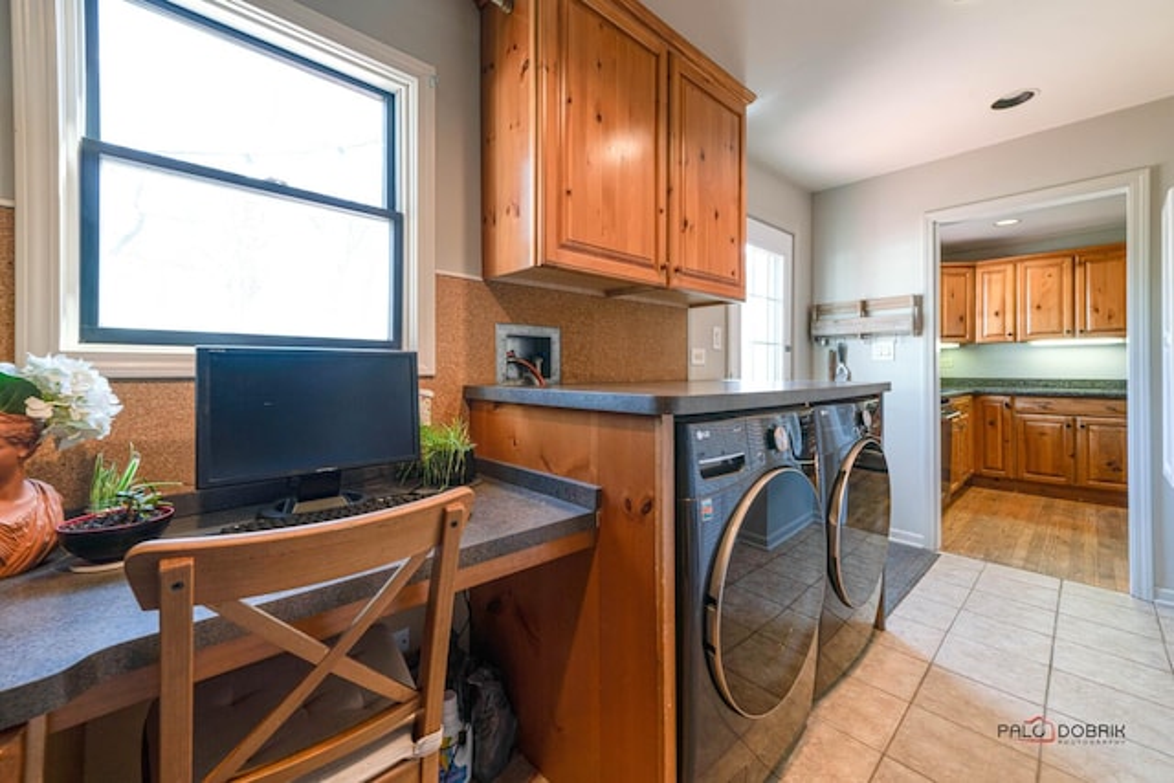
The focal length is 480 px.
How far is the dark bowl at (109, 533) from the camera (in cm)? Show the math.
Edge pixels: (57, 535), (172, 519)
Actual size: about 20.6 cm
Size in pixels = sqrt((172 - 57)^2 + (535 - 519)^2) = 116 px
Depth = focal length * actual size / size in pixels = 480 * 20.6 / 116 = 85.2 cm
